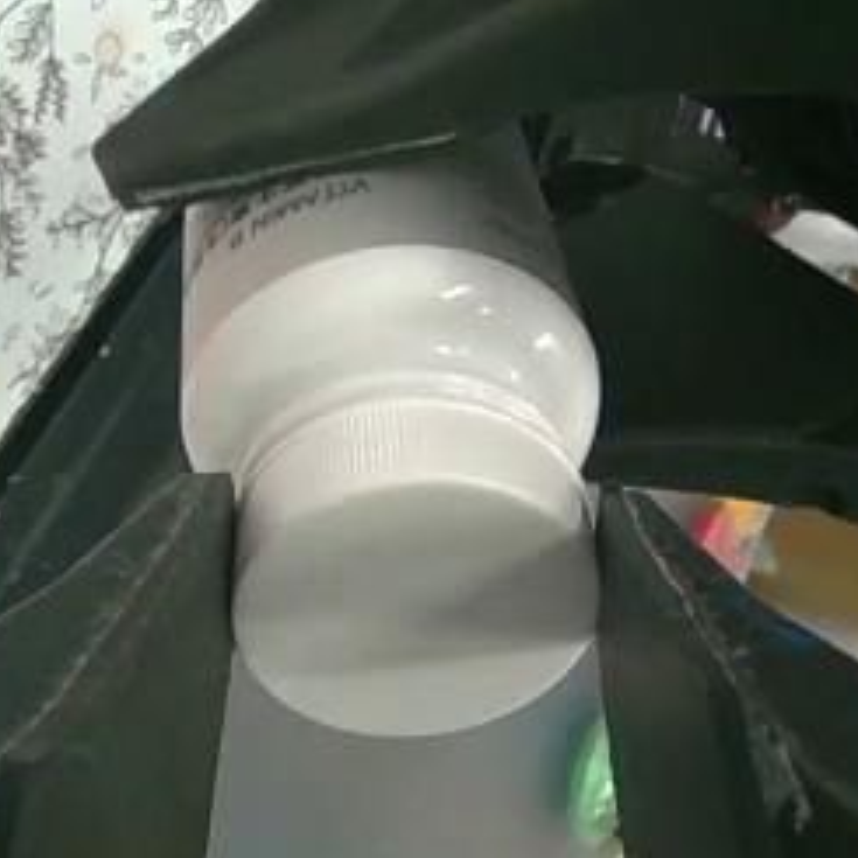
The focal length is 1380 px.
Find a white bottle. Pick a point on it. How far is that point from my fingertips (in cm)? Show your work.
Where the fingertips would meet: pixel (415, 512), depth ≈ 14.9 cm
White bottle: pixel (390, 358), depth ≈ 14.6 cm
Ahead = object depth − fingertip depth = 14.6 − 14.9 = -0.3 cm
Right of the fingertips ≈ -0.3 cm
Down from the fingertips ≈ -1.7 cm
Straight-line distance = √(ahead² + right² + down²) = √((-0.3)² + (-0.3)² + (-1.7)²) = 1.8 cm
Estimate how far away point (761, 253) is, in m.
0.202
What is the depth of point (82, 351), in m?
0.372
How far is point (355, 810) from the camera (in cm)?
53.8
